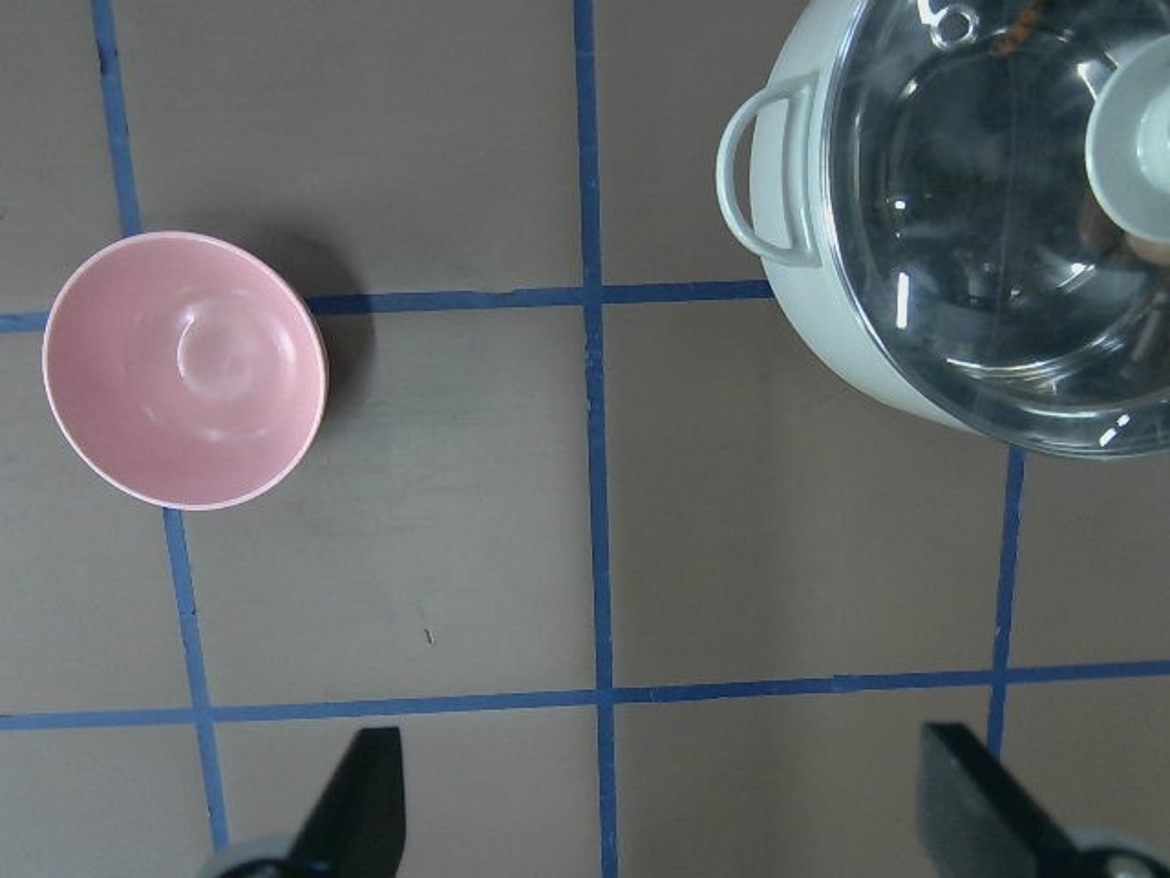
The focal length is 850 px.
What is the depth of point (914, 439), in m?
0.48
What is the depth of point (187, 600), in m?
0.49
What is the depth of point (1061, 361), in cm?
40.7
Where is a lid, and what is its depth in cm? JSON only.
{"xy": [1006, 291], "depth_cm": 41.6}
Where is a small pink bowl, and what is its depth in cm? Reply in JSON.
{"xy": [185, 355], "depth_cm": 45.0}
